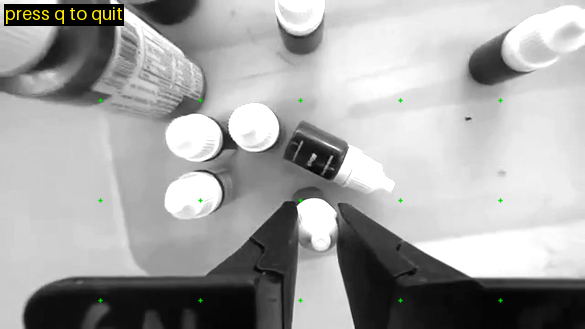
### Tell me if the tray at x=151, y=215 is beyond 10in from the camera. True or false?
false

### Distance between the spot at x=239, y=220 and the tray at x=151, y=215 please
1.8in

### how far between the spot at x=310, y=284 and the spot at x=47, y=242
5.4in

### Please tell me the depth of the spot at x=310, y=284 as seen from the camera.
5.7in

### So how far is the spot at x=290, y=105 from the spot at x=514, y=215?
4.6in

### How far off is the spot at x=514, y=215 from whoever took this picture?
5.4in

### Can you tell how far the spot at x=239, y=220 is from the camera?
5.7in

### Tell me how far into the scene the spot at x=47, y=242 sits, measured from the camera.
5.9in

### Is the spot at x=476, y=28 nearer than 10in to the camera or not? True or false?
true

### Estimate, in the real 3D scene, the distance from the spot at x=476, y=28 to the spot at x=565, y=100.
2.0in

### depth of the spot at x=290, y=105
5.5in

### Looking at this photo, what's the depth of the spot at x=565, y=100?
5.3in

